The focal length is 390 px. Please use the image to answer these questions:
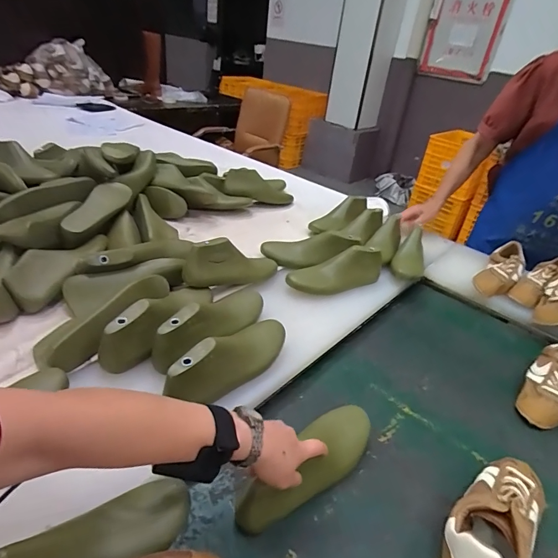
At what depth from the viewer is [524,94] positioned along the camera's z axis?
1.027 m

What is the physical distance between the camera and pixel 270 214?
1194 mm

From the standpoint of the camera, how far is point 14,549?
1.083 ft

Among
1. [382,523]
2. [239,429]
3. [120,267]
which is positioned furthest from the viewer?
[120,267]

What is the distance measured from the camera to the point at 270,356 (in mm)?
661

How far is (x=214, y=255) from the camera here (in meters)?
0.755

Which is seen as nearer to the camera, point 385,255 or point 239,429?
point 239,429

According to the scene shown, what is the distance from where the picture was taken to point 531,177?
3.621ft

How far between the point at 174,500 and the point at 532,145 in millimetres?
1218

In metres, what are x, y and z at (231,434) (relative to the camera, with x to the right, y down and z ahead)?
(-0.047, 0.152, 0.375)

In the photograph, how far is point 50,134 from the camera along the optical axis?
73.14 inches

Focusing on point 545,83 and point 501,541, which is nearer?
point 501,541

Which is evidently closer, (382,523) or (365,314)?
(382,523)

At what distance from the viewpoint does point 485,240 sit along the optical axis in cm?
123.4

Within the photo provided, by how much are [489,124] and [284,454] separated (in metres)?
1.127

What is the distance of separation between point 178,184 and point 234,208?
0.178 meters

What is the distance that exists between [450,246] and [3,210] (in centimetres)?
115.3

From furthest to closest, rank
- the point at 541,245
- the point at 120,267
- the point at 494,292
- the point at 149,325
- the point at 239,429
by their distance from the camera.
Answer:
the point at 541,245, the point at 494,292, the point at 120,267, the point at 149,325, the point at 239,429

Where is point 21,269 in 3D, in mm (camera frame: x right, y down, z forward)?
(-458, -17, 684)

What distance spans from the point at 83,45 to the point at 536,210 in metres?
2.373

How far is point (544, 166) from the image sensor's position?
106.9 cm

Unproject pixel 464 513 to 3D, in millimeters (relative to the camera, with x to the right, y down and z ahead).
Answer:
(234, 296, 486)

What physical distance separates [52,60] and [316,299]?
2.051m
